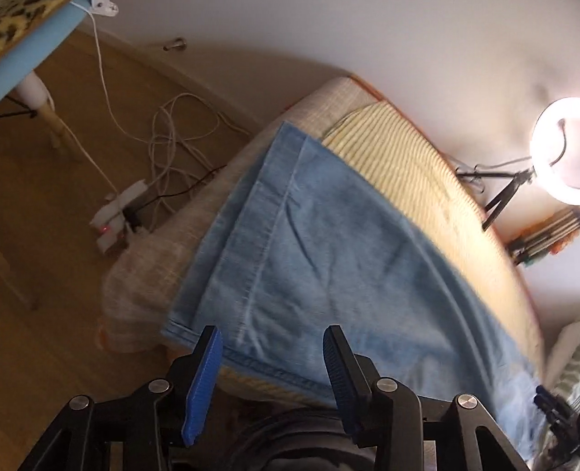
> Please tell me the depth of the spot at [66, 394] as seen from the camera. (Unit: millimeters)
around 313 millimeters
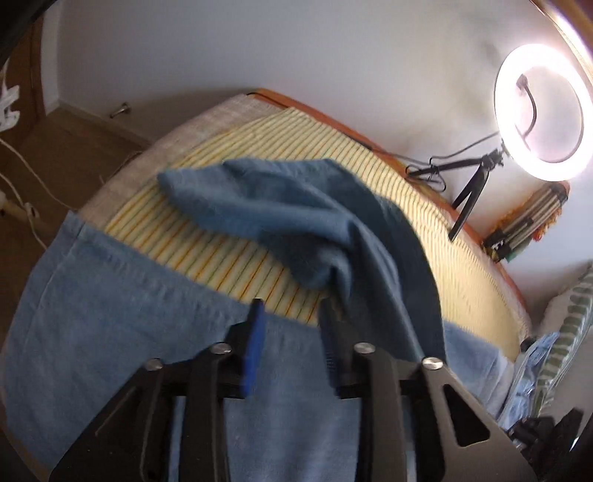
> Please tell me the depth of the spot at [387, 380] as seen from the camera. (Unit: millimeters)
around 58 millimeters
